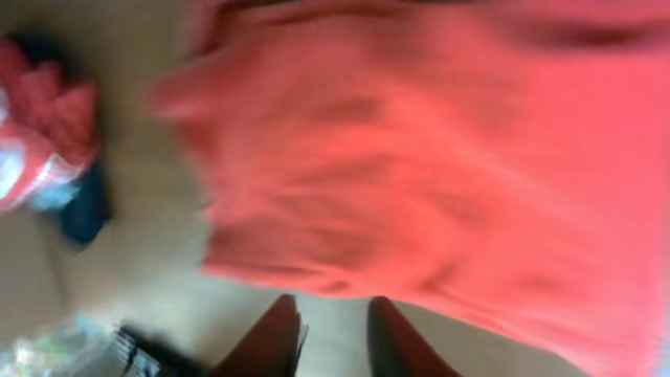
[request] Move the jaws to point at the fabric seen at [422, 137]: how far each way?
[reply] 5.5 centimeters right and 1.2 centimeters up, then it's aligned.
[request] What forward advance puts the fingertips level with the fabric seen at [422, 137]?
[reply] That'd be 13.2 centimeters.
